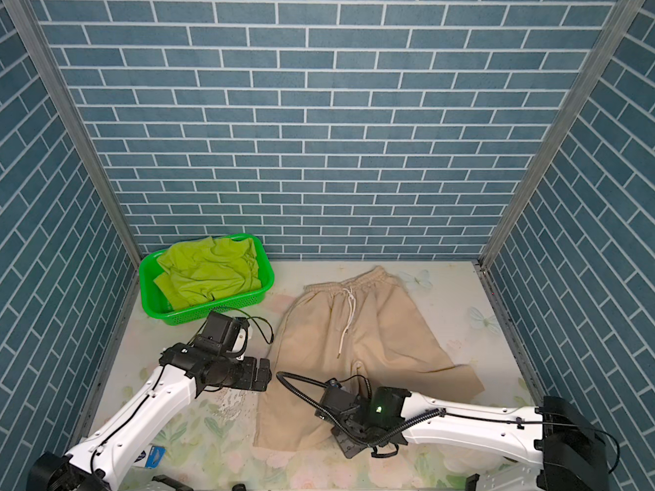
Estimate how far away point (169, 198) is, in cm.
109.5
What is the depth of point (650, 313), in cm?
69.1
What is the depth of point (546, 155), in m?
0.965
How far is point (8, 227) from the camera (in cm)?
71.2
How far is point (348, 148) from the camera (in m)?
0.972
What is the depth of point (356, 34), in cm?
77.1
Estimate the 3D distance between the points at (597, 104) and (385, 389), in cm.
82.8
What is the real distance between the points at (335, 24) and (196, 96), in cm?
35.6
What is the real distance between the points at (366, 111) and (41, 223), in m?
0.803
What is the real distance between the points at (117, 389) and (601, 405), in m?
1.156
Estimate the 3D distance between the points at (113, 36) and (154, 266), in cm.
57.8
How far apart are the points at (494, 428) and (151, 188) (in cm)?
103.2
